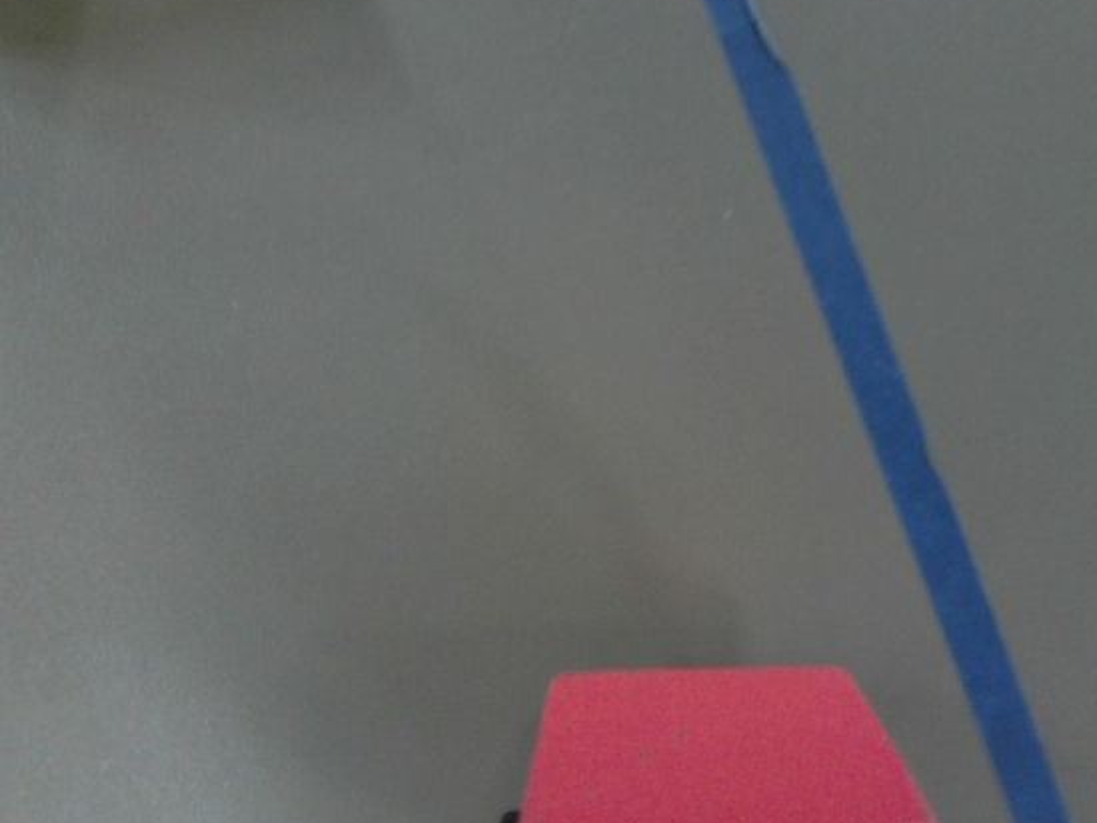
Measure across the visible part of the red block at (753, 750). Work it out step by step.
Physical size: about 5.1 cm
Edges: (536, 750), (896, 750)
Apparent size = 896 - 536 = 360 px
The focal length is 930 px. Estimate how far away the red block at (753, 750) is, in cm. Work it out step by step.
Depth = focal length * physical size / apparent size = 930 * 5.1 / 360 = 13.2 cm
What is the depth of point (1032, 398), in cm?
17.6
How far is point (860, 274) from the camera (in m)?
0.174
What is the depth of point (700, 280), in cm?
17.4
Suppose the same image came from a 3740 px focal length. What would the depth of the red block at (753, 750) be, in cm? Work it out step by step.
Depth = focal length * physical size / apparent size = 3740 * 5.1 / 360 = 53.0 cm
